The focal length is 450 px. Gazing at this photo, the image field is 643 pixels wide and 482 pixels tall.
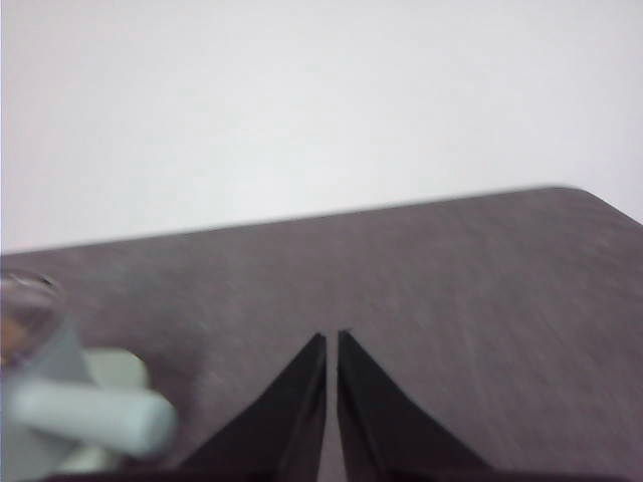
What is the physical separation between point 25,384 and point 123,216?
532 millimetres

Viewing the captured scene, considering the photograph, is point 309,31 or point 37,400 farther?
point 309,31

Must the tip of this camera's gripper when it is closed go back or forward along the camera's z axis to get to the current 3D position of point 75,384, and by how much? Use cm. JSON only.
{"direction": "forward", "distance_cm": 16.7}

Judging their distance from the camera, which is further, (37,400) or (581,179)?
(581,179)

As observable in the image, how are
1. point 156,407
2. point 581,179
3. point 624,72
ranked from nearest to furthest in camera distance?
point 156,407, point 624,72, point 581,179

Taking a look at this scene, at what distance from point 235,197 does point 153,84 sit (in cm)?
20.1

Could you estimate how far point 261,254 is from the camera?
64.5 centimetres

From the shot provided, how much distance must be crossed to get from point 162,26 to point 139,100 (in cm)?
11.0

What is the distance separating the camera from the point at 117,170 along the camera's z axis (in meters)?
0.712

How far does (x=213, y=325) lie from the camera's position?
0.501m

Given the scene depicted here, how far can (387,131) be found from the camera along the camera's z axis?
701 mm

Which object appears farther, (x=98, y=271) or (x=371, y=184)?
(x=371, y=184)

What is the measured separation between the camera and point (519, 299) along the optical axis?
48.8cm

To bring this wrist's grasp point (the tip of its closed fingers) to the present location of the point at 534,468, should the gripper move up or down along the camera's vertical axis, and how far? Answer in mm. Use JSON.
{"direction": "down", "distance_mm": 128}

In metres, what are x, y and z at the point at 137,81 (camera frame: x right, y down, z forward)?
(-0.278, -0.228, 0.658)

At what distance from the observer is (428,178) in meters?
0.735

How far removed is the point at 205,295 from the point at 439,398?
310 mm

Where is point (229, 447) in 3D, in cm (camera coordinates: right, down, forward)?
(-1.6, 3.3, 7.2)

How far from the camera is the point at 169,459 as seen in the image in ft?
1.141

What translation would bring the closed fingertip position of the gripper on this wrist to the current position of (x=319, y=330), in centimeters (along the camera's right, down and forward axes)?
(-1.1, 6.6, 35.0)

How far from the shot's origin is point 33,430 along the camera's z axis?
25.6 centimetres

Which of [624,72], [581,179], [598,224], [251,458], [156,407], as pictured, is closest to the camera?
[251,458]

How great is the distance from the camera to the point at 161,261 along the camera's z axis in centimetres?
65.6

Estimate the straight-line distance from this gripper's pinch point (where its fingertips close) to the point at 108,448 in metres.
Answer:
0.179

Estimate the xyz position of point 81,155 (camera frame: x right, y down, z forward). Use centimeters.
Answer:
(-38.0, -13.0, 70.0)

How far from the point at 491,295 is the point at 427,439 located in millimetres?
458

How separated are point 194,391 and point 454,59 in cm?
56.2
